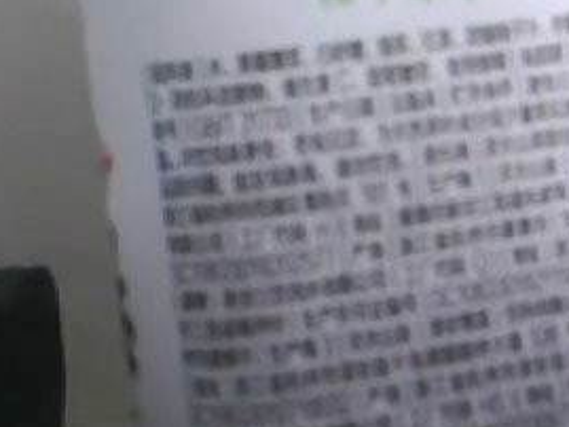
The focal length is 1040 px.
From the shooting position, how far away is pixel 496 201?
9.1cm

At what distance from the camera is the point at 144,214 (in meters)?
0.094

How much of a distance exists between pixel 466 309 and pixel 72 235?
74 mm

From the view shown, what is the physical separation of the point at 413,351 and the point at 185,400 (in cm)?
2.0

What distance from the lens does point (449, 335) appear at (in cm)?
9.2

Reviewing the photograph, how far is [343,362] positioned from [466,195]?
0.018 meters

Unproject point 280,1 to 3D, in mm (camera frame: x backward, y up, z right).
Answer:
(-87, 18, -1)

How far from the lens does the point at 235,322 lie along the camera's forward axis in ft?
0.303

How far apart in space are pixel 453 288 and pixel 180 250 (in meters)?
0.024

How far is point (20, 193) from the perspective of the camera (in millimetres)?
149

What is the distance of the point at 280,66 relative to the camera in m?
0.088

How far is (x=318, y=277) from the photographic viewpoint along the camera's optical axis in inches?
3.57

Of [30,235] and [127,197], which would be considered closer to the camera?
[127,197]

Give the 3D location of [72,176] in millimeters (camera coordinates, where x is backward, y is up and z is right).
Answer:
(-150, 5, -29)

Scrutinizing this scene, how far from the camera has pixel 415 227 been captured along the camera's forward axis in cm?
9.0

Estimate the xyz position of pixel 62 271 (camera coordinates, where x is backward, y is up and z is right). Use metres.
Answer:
(-0.152, -0.008, -0.030)

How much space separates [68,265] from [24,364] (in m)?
0.044

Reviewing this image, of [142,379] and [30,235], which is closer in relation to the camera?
[142,379]

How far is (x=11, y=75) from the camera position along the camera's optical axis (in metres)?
0.147

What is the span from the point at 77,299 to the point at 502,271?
77mm
